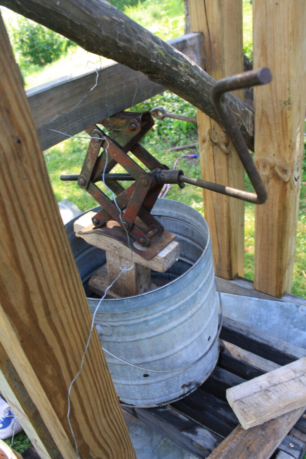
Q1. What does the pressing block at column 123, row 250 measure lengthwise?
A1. 0.8 feet

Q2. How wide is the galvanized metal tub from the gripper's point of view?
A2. 1.0 feet

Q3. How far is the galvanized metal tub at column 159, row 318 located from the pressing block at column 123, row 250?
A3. 0.6 feet

